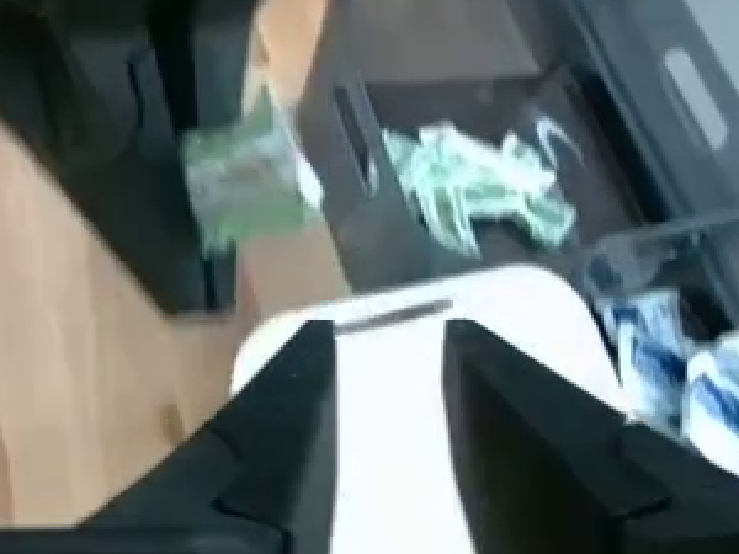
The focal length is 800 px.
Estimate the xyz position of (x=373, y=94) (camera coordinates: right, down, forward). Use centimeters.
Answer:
(0.2, -9.4, 41.1)

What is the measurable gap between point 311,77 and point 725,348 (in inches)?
9.12

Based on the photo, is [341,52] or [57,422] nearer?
[57,422]

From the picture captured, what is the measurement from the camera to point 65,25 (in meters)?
0.13

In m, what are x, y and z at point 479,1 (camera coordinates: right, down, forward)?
(0.053, -0.134, 0.385)

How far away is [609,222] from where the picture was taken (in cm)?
43.2

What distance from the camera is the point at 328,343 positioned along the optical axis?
97 millimetres

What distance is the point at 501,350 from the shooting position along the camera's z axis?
95mm

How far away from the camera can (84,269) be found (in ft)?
1.07

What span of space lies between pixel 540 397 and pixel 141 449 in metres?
0.25

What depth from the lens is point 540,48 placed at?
0.44 meters

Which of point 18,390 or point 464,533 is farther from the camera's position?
point 464,533

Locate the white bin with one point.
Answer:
(533, 343)

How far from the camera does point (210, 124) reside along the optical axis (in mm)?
153

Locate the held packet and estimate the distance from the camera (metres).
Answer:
(242, 185), 0.151 metres

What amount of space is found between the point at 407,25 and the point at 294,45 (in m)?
0.07

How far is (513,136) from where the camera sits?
0.42 meters

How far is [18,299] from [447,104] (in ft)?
0.77
